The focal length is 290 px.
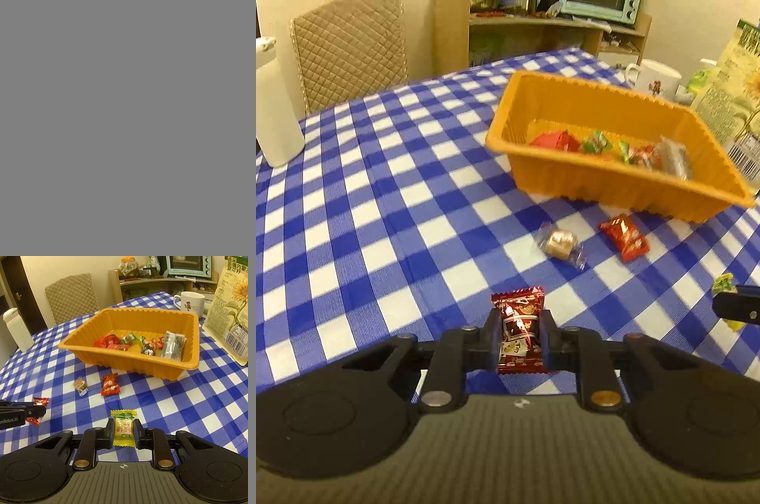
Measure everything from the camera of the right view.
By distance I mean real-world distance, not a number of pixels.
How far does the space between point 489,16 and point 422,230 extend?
0.902 meters

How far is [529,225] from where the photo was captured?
257 millimetres

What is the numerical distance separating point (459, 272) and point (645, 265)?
16.2 cm

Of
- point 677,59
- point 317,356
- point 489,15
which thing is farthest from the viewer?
point 677,59

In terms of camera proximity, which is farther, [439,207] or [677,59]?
[677,59]

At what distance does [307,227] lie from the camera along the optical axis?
24.2 centimetres

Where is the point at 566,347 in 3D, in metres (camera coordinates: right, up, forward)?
(0.020, -0.033, 0.095)

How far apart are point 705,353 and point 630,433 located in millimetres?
204

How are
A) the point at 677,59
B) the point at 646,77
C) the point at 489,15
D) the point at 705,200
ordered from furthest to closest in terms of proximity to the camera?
the point at 677,59, the point at 489,15, the point at 646,77, the point at 705,200

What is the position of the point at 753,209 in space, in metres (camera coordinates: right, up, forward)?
(0.355, 0.059, 0.304)

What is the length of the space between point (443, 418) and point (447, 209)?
226mm

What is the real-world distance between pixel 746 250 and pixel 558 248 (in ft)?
0.800

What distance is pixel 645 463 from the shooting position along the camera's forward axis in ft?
0.125

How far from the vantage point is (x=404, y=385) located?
0.075 m

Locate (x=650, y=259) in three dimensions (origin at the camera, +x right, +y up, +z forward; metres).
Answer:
(0.130, -0.007, 0.243)

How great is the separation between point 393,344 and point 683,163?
14.06 inches

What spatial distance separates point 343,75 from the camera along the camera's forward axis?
793 mm

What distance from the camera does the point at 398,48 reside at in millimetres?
833

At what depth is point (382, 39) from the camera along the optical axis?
772 millimetres

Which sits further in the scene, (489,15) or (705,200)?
(489,15)

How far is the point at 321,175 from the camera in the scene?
0.944 feet

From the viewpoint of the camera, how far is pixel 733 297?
0.484 ft
